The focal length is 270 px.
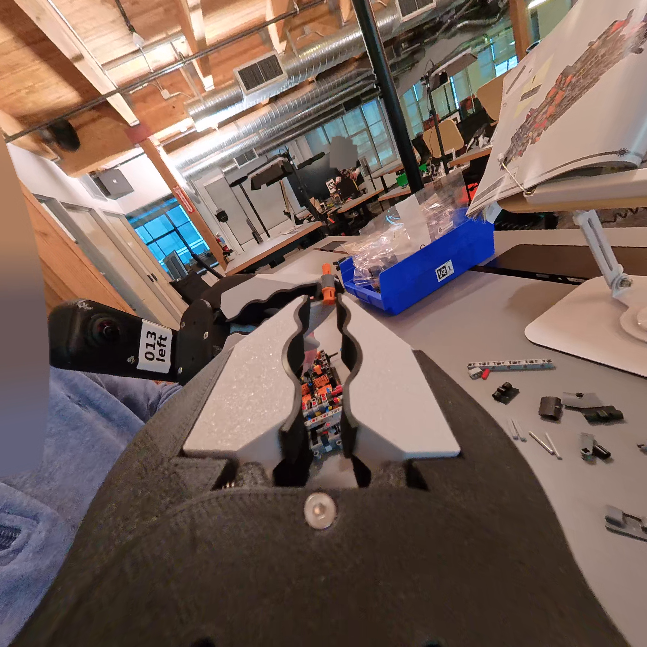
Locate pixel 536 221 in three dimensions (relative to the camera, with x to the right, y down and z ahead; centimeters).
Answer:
(159.5, -76.4, 203.4)

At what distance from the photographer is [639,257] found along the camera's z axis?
1.265ft

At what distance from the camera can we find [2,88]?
2921 millimetres

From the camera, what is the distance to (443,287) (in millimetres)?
566

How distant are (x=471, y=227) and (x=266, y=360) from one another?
0.576 m

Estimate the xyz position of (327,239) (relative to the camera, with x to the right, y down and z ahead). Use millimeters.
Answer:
(28, -560, 1815)

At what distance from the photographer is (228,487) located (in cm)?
6.0

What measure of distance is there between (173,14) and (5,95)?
2.072m

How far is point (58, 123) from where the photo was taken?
364.4 cm

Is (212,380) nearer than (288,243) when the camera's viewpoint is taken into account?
Yes

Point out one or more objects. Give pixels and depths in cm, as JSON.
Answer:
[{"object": "open instruction booklet", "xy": [577, 105], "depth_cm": 24.7}, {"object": "blue bin", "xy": [420, 280], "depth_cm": 54.1}, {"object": "built lego assembly", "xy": [320, 395], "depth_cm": 40.7}, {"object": "pin", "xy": [327, 284], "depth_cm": 15.3}, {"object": "white stand", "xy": [577, 325], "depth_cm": 33.3}]

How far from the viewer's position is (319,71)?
4.286 metres

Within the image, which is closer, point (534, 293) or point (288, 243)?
point (534, 293)

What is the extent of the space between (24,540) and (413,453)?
275 mm

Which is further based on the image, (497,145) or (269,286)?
(497,145)

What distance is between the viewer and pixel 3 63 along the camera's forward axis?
2688mm

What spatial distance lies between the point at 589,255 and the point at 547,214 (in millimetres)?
774

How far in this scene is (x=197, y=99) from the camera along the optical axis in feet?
12.310
